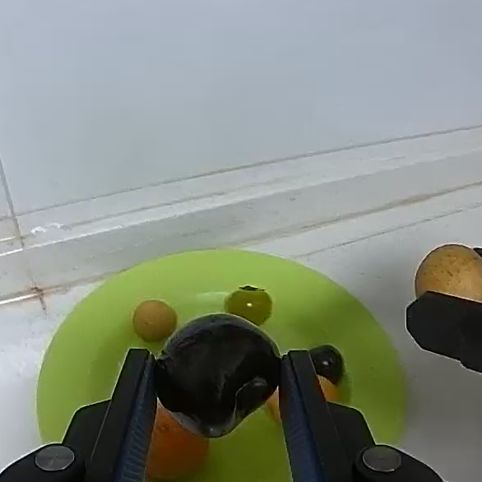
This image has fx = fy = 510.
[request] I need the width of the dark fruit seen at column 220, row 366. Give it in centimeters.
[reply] Approximately 2.8 centimeters
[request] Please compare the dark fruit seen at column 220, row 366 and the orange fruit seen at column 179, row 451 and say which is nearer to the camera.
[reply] The dark fruit
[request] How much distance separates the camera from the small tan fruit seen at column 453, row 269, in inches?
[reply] Approximately 5.6 inches
